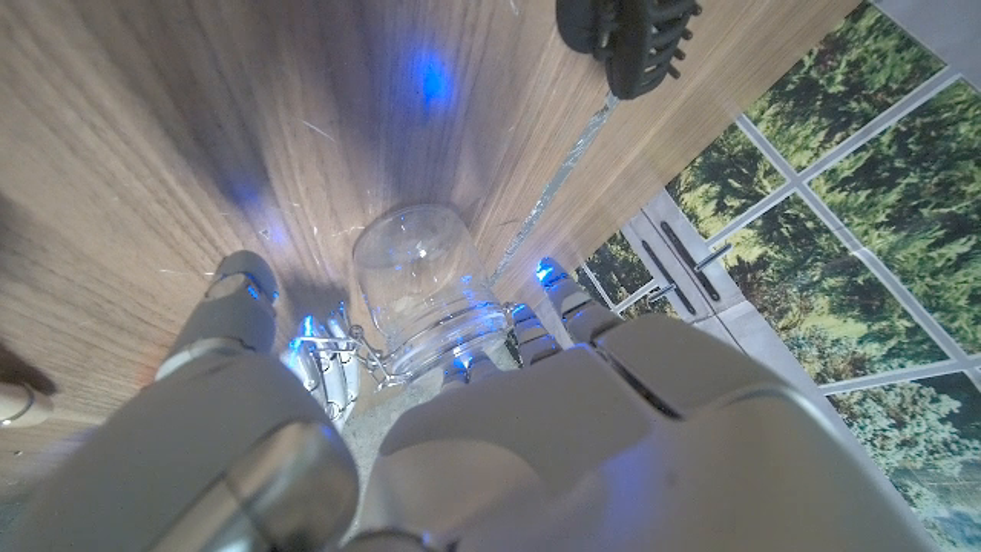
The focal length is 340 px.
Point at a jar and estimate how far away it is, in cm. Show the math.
Pixel: (414, 292)
Opposite edges: (387, 213), (452, 359)
Span in the image = sqrt((452 - 387)^2 + (359 - 213)^2) = 160 px
True span ≈ 8.6 cm
Distance = focal length * true span / span in the image = 340 * 8.6 / 160 = 18.3 cm
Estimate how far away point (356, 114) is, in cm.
13.7
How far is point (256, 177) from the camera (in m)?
0.138
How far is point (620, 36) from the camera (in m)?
0.134
